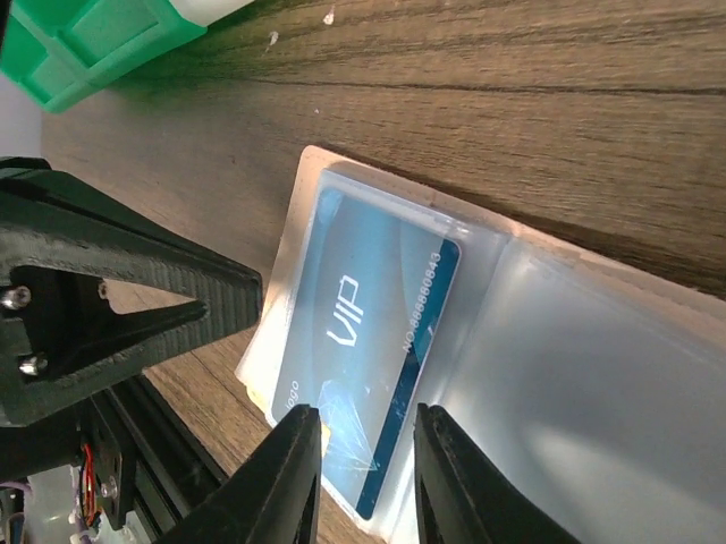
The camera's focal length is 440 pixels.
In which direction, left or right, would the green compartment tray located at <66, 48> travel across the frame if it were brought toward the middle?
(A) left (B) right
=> (B)
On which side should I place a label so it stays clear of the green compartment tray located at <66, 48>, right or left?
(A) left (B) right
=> (B)
